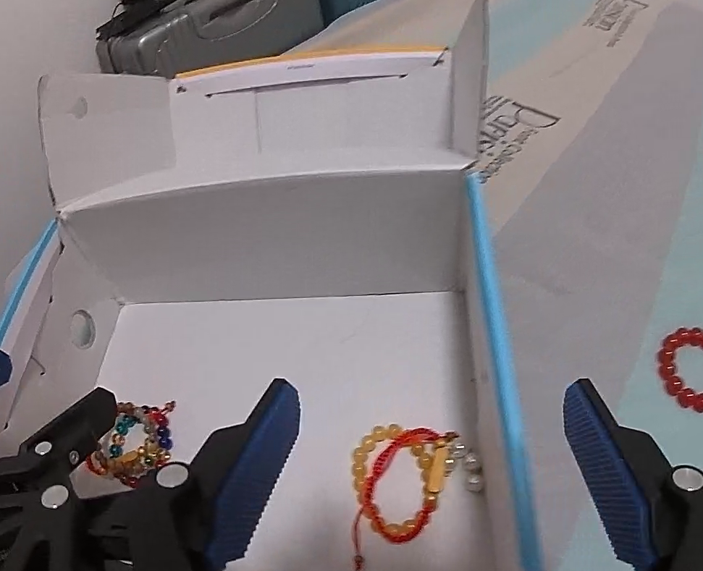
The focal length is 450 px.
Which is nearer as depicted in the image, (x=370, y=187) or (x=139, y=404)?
(x=370, y=187)

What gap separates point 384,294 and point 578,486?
20.8cm

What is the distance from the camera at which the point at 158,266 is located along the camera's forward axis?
1.173 ft

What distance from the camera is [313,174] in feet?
0.916

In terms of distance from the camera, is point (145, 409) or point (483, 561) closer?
point (483, 561)

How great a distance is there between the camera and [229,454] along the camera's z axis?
88 millimetres

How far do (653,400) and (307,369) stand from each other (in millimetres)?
257

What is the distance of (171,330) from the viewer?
1.232ft

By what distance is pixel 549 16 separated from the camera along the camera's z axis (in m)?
0.700

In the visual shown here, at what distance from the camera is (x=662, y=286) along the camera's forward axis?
0.315m

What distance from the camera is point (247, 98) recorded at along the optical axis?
0.485 metres

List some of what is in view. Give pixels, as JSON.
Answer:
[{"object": "red bead bracelet", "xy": [695, 370]}, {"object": "red cord bracelet", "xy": [405, 478]}]

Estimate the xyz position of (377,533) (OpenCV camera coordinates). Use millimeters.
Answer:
(10, 154, 247)

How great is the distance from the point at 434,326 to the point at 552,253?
5.03 inches

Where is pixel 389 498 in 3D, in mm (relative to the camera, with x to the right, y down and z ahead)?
(19, 134, 260)

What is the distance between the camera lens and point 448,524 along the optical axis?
0.793 ft

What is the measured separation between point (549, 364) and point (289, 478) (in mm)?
200

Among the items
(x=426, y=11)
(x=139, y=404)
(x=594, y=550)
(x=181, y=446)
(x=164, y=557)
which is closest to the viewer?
(x=164, y=557)
